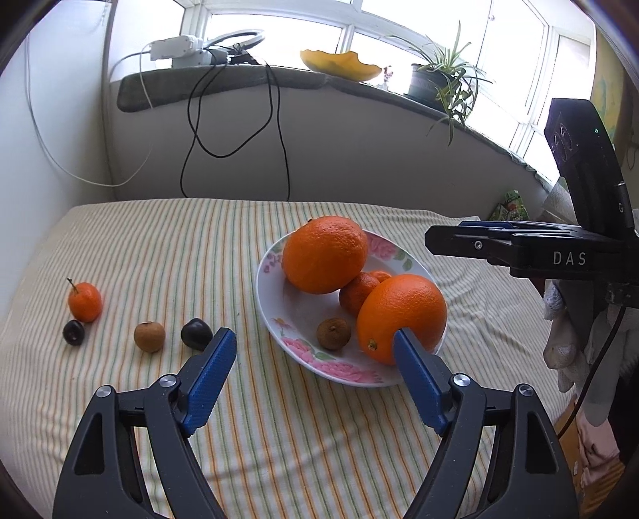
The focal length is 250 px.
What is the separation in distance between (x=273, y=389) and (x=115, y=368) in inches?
5.23

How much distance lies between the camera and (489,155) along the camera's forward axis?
54.4 centimetres

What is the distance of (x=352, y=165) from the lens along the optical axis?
51.6cm

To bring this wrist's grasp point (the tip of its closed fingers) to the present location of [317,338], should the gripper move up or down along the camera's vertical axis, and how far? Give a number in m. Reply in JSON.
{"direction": "down", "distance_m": 0.022}

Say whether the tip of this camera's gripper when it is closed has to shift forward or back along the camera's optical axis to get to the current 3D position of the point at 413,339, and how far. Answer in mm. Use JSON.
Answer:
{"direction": "back", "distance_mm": 32}

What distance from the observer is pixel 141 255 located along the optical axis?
222 mm

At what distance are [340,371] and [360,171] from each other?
481 millimetres

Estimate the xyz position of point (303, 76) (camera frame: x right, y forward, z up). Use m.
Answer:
(-0.021, 0.356, 0.352)

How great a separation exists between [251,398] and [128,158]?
514 mm

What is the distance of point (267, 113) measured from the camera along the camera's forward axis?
392mm

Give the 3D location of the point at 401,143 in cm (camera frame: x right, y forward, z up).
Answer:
(20.0, 49.3, 28.4)

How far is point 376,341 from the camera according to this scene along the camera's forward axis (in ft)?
0.498

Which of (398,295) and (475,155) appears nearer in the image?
(398,295)

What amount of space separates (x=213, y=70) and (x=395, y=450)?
1.875 feet

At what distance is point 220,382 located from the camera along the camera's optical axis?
0.285ft

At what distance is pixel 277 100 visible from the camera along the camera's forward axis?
1.233 ft

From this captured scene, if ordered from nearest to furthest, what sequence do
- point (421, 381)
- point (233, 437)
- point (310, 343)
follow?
1. point (421, 381)
2. point (233, 437)
3. point (310, 343)

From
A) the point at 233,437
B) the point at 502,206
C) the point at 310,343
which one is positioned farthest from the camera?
the point at 502,206

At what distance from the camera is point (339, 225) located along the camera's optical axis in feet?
0.603

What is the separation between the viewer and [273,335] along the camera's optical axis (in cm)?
16.1

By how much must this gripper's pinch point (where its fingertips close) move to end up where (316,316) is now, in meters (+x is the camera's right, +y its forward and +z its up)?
(0.002, 0.080, -0.009)

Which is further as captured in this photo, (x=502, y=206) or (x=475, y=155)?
(x=502, y=206)

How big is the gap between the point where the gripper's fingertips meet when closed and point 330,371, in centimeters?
4.3

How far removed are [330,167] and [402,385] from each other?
46.0cm

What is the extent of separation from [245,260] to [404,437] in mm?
222

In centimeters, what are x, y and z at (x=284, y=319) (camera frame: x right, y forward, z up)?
(-2.3, 18.4, -4.1)

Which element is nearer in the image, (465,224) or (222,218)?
(465,224)
